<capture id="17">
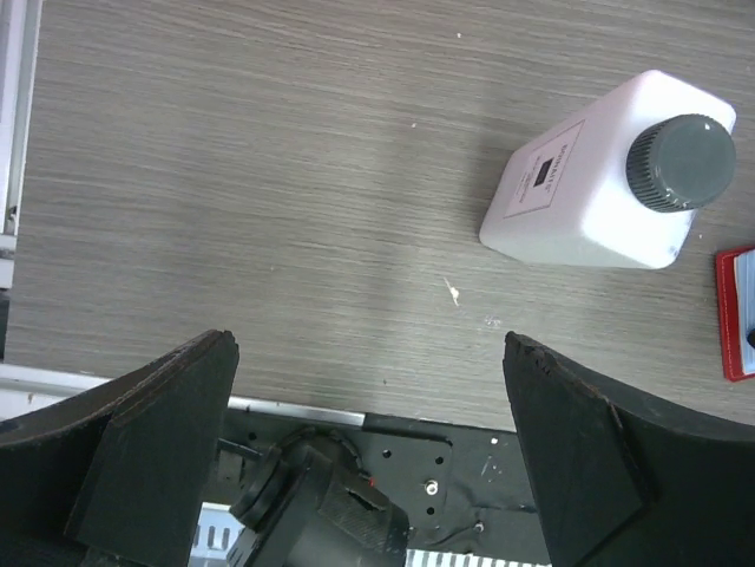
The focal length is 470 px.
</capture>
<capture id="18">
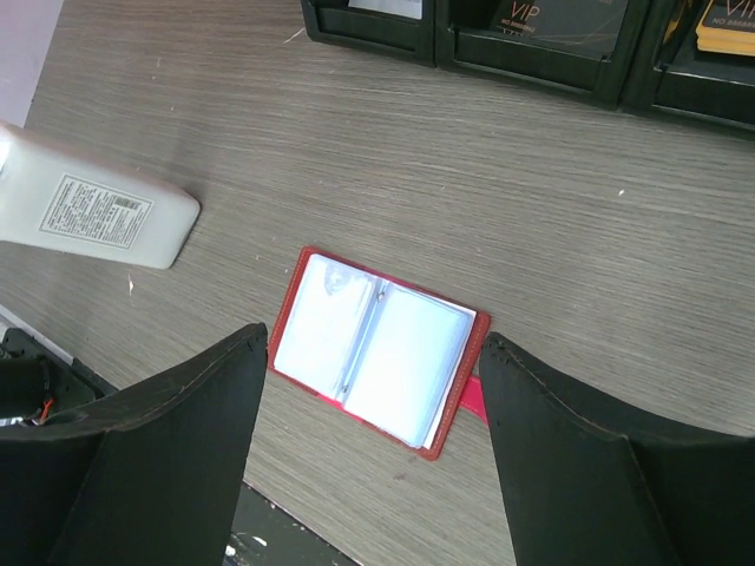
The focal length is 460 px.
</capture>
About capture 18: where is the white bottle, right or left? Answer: left
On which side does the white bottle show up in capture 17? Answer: right
